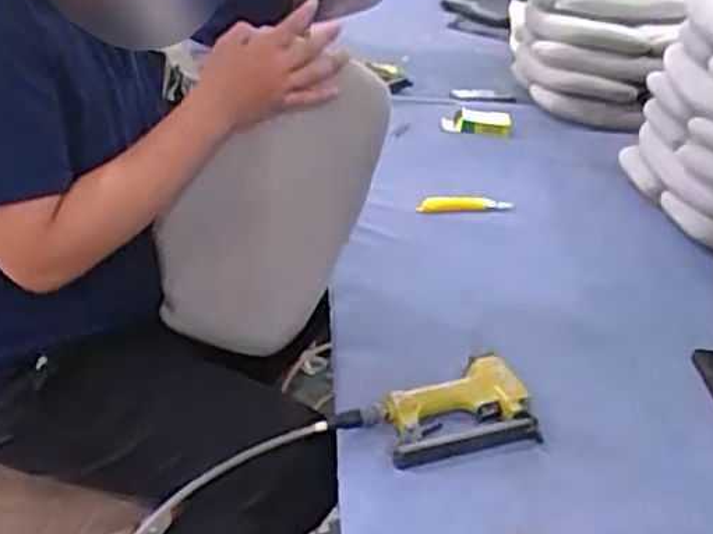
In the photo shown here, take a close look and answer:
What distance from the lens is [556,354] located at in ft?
3.654

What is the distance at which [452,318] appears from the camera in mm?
1174

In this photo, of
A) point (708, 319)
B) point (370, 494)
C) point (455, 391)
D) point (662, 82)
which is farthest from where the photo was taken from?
point (662, 82)

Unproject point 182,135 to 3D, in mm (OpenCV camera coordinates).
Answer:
(-230, -173, 1112)

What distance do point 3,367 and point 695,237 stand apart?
3.732 feet

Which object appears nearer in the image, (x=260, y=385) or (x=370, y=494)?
(x=370, y=494)

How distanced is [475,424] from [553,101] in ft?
4.355

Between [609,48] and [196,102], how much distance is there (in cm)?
115.8

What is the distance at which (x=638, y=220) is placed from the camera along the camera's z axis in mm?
1510

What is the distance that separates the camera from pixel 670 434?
1.005 meters

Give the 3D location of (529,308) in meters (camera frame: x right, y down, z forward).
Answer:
(0.263, 0.064, 1.263)

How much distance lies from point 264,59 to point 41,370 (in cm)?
47.9

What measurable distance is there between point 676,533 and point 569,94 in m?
1.428

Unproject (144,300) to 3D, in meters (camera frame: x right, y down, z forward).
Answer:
(-0.292, 0.046, 1.151)

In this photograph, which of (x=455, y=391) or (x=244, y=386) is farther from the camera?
(x=244, y=386)

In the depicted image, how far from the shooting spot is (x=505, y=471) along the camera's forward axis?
926 millimetres

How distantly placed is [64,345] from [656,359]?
0.780 metres

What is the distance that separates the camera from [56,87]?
37.97 inches

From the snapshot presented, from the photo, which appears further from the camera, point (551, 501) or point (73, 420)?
point (73, 420)

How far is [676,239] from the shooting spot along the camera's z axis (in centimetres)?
149.1

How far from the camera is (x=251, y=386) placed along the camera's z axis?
1.126 m

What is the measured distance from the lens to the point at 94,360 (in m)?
1.047

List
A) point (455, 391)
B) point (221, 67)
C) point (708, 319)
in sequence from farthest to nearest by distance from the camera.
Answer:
point (708, 319) → point (221, 67) → point (455, 391)
